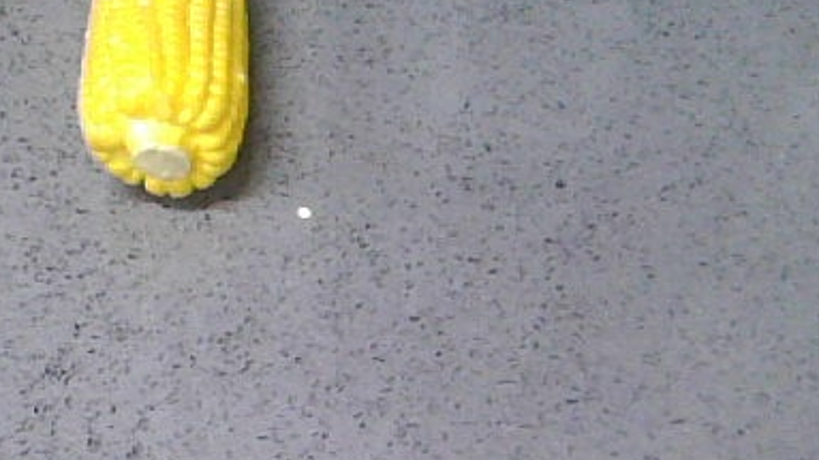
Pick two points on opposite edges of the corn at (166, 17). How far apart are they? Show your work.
Physical span ≈ 4.9 cm
Opposite edges: (90, 17), (244, 17)
Span in pixels = 244 - 90 = 154 px
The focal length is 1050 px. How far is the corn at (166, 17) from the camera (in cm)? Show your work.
Distance from the camera = focal length × physical span / span in pixels = 1050 × 4.9 / 154 = 33.4 cm
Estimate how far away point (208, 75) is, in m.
0.31
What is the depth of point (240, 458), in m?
0.28
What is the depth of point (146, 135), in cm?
30.5
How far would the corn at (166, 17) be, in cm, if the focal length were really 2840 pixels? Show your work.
Distance from the camera = focal length × physical span / span in pixels = 2840 × 4.9 / 154 = 90.4 cm
